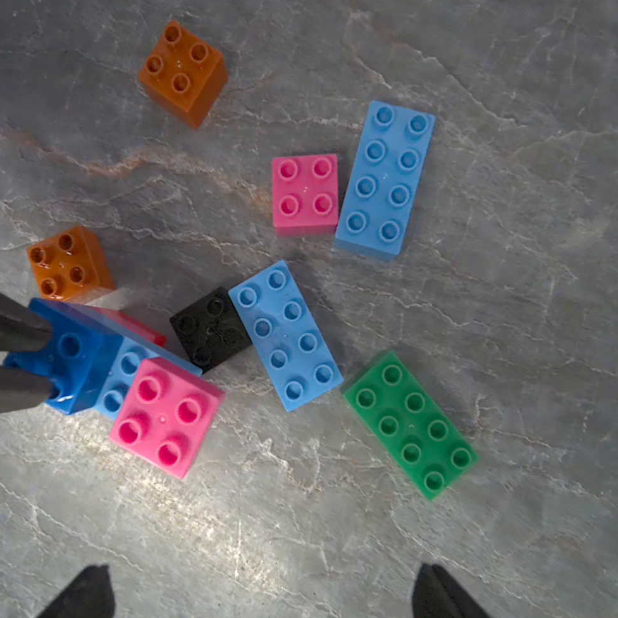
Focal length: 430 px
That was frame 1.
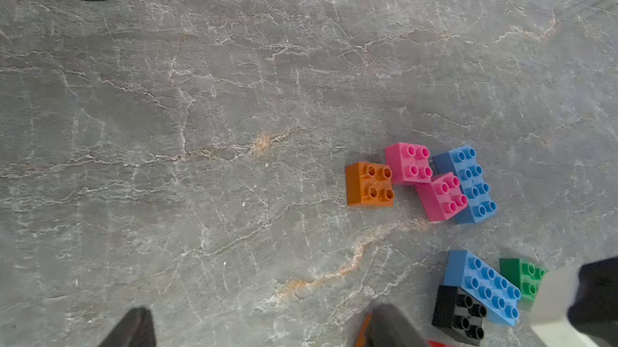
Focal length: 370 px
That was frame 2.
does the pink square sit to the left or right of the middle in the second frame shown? right
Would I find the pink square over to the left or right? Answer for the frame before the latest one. left
